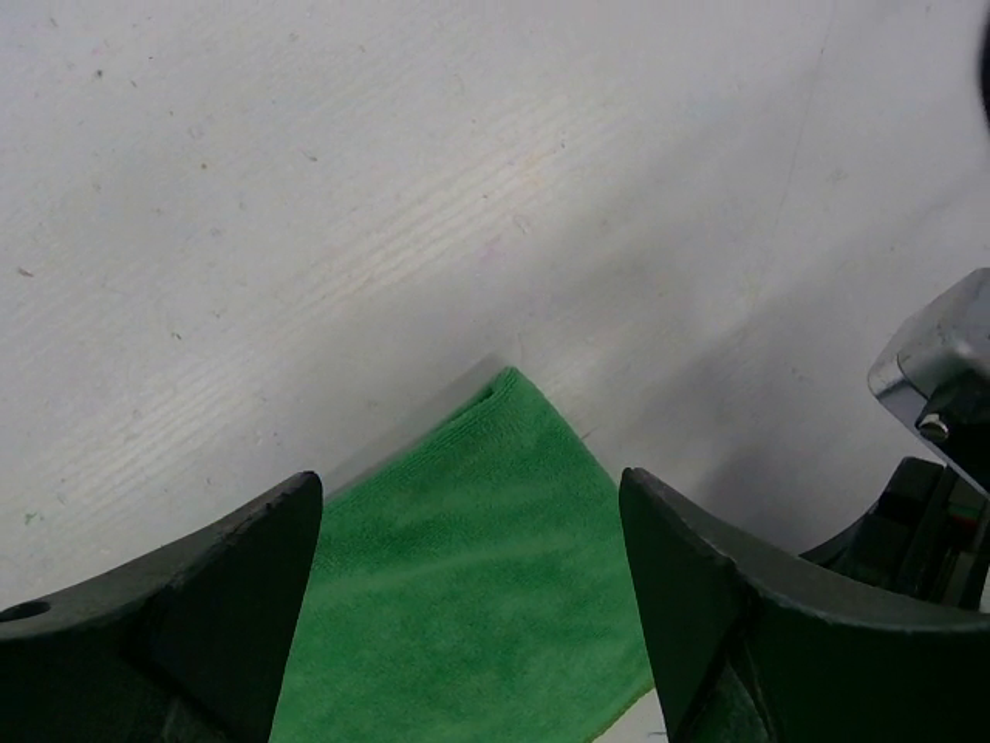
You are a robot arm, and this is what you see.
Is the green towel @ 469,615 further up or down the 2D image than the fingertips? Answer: The green towel @ 469,615 is further down in the 2D image.
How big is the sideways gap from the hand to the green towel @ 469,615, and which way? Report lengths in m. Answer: It comes to 0.006 metres to the left.
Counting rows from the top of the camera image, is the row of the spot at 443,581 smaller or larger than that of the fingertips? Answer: The row number is larger for the spot at 443,581.
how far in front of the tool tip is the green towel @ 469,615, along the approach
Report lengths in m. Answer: Close to 0.006 metres.
